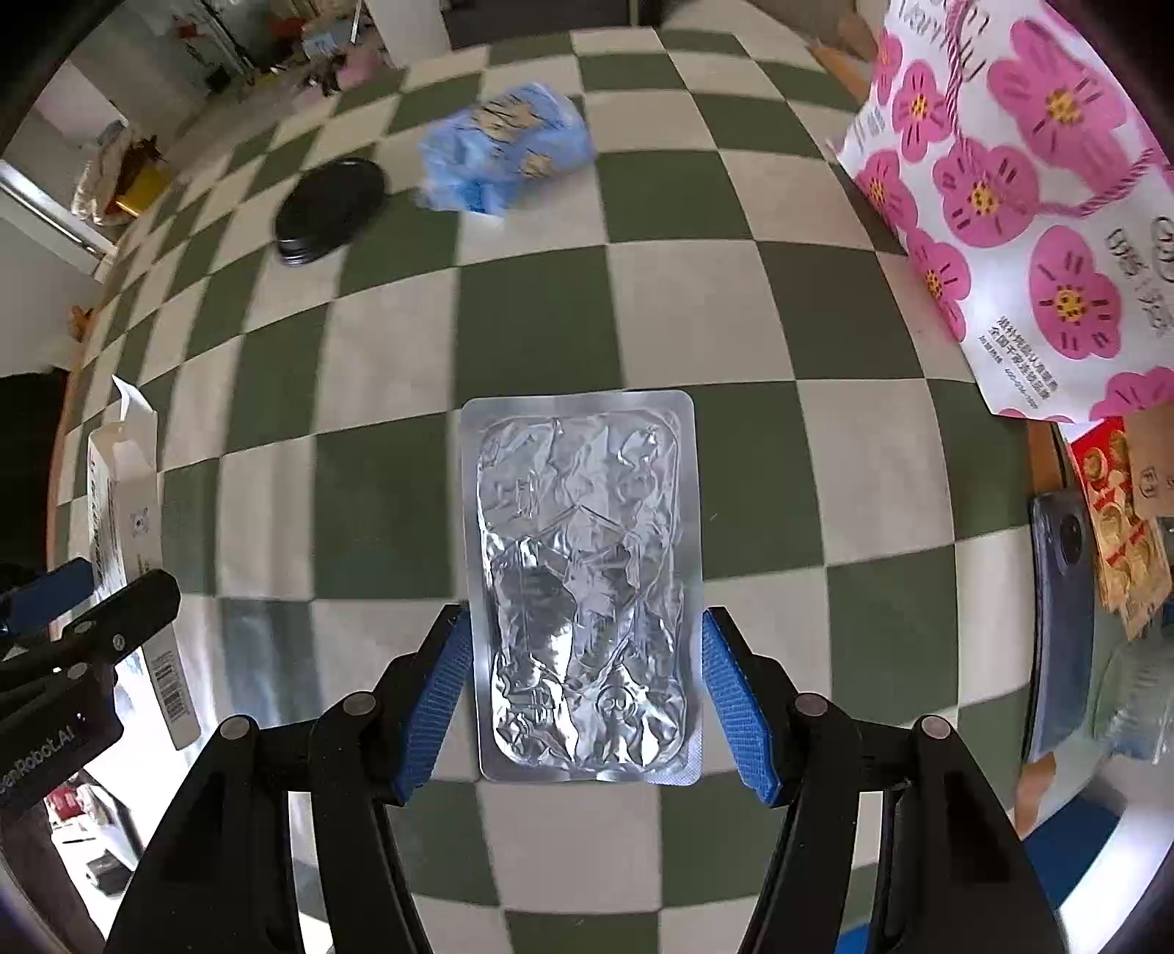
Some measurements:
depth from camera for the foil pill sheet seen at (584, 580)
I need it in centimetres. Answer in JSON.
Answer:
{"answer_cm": 11.9}
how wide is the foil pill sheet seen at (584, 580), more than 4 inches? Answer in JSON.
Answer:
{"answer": false}
